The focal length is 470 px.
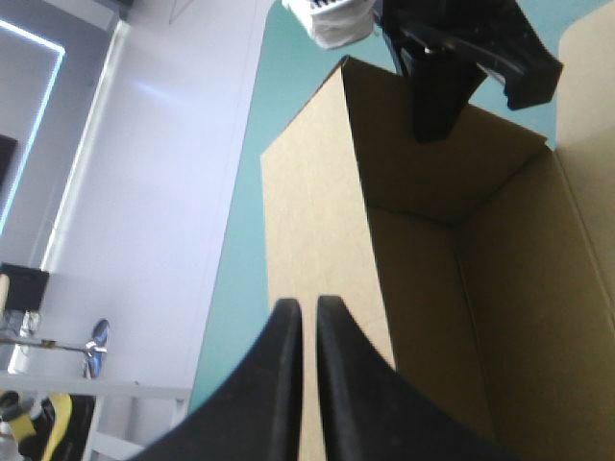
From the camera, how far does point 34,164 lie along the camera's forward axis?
3.969 metres

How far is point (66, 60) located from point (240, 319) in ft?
14.130

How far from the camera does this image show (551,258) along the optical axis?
332mm

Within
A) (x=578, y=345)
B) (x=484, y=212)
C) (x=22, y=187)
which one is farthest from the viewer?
(x=22, y=187)

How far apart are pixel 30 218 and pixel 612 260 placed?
171.54 inches

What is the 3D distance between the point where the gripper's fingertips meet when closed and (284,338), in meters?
0.028

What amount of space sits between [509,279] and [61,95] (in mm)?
4514

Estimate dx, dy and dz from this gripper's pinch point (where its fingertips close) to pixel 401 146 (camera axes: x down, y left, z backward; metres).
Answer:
(-0.073, -0.064, -0.202)

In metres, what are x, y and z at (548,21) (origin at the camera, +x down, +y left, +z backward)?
(-0.158, -0.207, -0.408)

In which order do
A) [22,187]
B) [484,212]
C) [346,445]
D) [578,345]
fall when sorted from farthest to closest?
[22,187] → [484,212] → [578,345] → [346,445]

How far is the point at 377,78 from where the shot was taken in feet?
0.884

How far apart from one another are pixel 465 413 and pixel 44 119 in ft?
14.576

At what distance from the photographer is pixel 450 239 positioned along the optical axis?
414 mm

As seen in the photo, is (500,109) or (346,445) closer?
(346,445)

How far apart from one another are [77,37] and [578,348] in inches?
188.06

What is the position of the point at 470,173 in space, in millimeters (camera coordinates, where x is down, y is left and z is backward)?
(-25, -124, -356)

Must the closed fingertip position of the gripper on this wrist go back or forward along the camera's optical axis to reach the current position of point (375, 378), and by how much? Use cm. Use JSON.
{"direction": "back", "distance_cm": 4.1}

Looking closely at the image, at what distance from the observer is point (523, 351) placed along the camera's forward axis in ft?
1.097

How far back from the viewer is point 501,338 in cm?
35.0

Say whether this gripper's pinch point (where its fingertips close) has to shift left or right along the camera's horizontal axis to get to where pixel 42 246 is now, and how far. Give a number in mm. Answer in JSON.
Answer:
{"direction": "left", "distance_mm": 2146}

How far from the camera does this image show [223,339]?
650 millimetres

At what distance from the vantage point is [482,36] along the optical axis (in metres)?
0.235

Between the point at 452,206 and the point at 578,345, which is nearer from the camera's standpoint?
the point at 578,345

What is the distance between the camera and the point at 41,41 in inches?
160.53

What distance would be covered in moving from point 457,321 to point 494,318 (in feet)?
0.101

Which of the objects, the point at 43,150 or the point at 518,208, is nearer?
the point at 518,208

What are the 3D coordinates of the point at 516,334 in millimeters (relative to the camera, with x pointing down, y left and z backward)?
(91, -151, -341)
